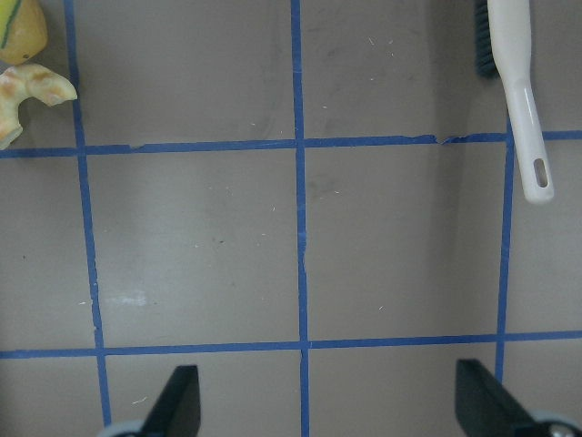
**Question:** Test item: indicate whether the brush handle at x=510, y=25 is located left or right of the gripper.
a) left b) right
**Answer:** b

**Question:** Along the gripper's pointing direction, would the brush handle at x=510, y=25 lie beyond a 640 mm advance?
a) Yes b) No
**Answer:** b

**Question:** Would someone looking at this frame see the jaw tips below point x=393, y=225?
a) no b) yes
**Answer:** b

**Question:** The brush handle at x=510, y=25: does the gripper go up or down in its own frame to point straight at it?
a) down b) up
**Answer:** b

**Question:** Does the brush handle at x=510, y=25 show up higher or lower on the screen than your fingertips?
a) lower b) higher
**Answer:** b

